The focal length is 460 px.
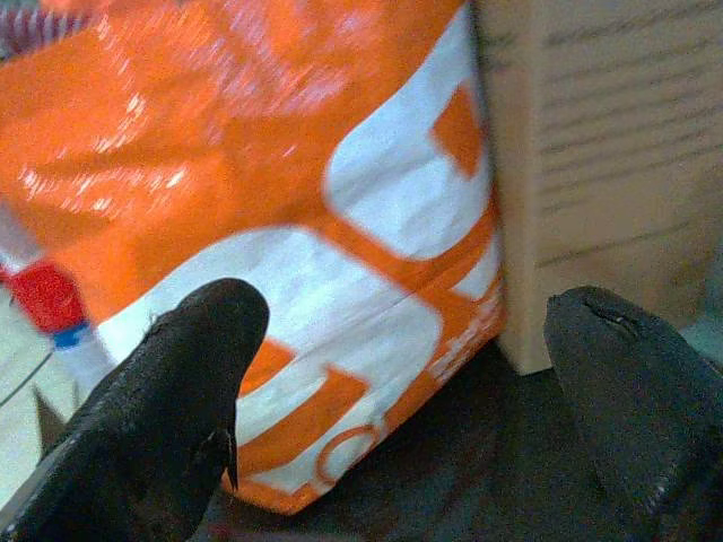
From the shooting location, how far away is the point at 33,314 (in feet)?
1.00

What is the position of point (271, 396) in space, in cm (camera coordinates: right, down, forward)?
(-5.7, 7.7, 28.1)

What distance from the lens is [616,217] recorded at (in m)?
0.32

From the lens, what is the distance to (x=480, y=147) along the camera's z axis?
0.30m

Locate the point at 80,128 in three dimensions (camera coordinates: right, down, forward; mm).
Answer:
(-123, -62, 198)

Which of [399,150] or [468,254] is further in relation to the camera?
[468,254]

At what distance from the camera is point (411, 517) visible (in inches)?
13.12

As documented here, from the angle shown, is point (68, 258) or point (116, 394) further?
point (68, 258)

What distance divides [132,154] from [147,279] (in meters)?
0.06

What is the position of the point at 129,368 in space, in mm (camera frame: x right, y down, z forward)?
(-34, 14, 67)

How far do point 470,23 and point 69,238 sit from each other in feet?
0.82

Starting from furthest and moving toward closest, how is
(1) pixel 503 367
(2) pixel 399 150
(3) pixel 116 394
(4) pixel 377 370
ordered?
(1) pixel 503 367 > (4) pixel 377 370 > (2) pixel 399 150 > (3) pixel 116 394

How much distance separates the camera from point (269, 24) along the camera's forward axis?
0.20 m

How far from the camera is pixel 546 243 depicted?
32.3cm

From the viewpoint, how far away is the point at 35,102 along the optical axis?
0.636 ft

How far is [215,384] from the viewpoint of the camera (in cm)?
7.7

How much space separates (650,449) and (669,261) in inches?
14.04

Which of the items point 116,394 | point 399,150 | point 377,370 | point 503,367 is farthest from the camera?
point 503,367

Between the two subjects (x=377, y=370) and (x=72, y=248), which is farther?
(x=377, y=370)

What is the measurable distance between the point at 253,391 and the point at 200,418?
0.696 feet

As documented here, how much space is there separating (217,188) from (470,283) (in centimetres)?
19.9

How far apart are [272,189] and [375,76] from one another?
7.5cm

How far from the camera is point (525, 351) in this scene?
1.289 ft
